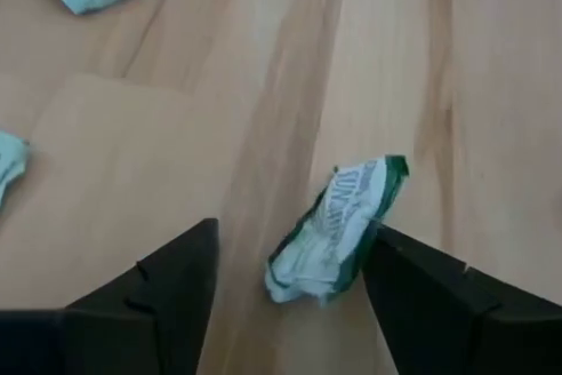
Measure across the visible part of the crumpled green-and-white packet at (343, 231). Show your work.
Actual size ≈ 1.8 cm
Opposite edges: (311, 208), (368, 250)
Size in pixels = √((368 - 311)² + (250 - 208)²) = 71 px
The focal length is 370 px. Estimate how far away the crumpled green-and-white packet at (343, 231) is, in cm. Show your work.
Distance from the camera = focal length · actual size / size in pixels = 370 · 1.8 / 71 = 9.4 cm
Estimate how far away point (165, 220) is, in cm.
11.0
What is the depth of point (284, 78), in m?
0.132
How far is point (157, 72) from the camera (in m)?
0.129
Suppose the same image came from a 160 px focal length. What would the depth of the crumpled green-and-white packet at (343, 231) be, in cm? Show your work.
Distance from the camera = focal length · actual size / size in pixels = 160 · 1.8 / 71 = 4.1 cm
